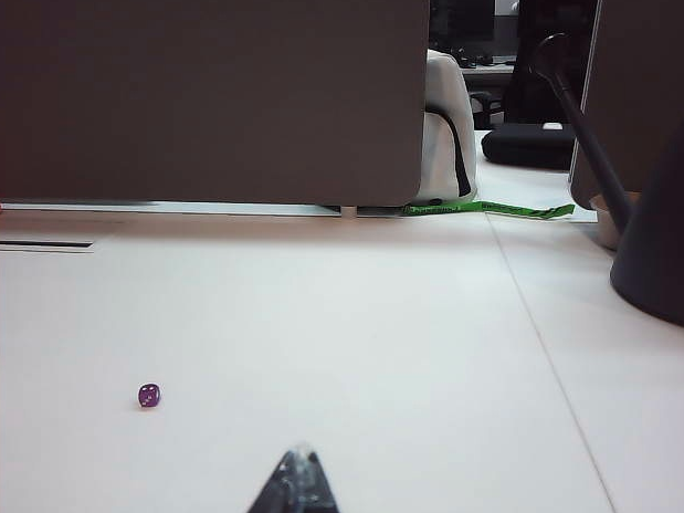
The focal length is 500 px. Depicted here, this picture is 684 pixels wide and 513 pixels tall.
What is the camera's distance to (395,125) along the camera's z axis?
2.137ft

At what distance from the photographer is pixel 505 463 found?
311 millimetres

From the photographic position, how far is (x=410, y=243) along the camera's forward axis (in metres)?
0.635

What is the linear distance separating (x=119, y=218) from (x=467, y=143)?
52.2cm

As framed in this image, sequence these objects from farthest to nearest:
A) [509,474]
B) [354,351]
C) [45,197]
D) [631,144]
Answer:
1. [45,197]
2. [631,144]
3. [354,351]
4. [509,474]

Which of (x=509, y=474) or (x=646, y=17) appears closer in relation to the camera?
(x=509, y=474)

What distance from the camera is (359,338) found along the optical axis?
17.39 inches

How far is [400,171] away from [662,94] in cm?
32.8

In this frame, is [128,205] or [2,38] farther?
[128,205]

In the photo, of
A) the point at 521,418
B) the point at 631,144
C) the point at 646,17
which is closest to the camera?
the point at 521,418

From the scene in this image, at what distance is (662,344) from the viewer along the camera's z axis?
0.426 meters

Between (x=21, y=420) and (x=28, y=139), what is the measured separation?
505mm

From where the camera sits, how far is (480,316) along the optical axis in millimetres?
471

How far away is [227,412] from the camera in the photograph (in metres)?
0.358

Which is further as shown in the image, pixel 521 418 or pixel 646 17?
pixel 646 17

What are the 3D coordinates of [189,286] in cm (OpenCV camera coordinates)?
(-16.2, 3.2, 53.7)

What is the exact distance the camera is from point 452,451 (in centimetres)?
32.1

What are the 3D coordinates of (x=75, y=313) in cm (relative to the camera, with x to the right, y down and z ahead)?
(-25.8, 5.5, 49.2)

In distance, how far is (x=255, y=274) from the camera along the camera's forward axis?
0.563 meters

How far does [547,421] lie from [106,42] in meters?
0.654

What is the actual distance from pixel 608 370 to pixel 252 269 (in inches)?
14.48

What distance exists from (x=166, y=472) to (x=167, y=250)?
366 mm

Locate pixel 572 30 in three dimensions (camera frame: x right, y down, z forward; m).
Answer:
(1.156, -1.132, 2.517)
